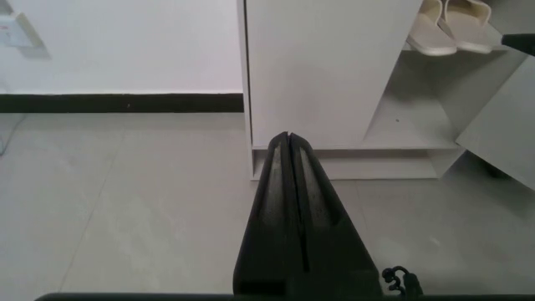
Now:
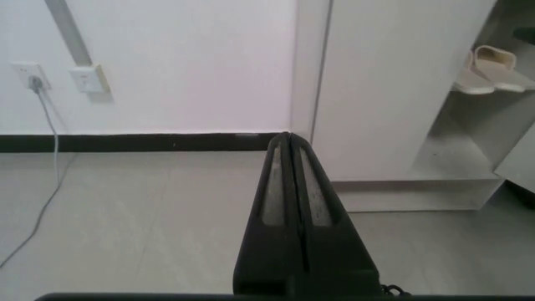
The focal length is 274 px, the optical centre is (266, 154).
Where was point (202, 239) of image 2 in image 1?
[149, 206]
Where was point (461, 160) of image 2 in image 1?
[424, 127]
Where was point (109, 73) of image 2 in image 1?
[37, 25]
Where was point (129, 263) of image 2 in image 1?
[73, 230]
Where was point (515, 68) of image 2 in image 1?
[490, 23]
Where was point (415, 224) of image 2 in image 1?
[372, 193]
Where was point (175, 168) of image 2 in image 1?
[127, 131]
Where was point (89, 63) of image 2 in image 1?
[9, 12]
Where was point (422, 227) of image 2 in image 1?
[378, 195]
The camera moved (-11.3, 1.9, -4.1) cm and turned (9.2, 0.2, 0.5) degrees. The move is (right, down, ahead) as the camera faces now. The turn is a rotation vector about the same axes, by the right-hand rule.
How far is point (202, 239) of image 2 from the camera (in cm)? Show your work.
Match in image 1: (149, 206)
Lens distortion: small
With the camera's turn undone = (149, 206) rotated by (-9.2, -0.2, -0.5) degrees = (143, 255)
Disparity in x = 143 - 202 = -59 px
Pixels from centre = 143 - 266 = -123 px
Depth = (focal length * move right - pixels from centre * move ahead) / disparity = (274 * (-11.3) - (-123) * (-4.1)) / (-59) = (-3096.2 - 504.3) / (-59) = -3600.5 / (-59) = 61.0 cm
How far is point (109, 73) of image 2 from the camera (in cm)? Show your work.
Match in image 1: (37, 25)
Lens distortion: small
With the camera's turn undone = (37, 25) rotated by (-9.2, -0.2, -0.5) degrees = (48, 77)
Disparity in x = 48 - 109 = -61 px
Pixels from centre = 48 - 266 = -218 px
Depth = (focal length * move right - pixels from centre * move ahead) / disparity = (274 * (-11.3) - (-218) * (-4.1)) / (-61) = (-3096.2 - 893.8) / (-61) = -3990 / (-61) = 65.4 cm
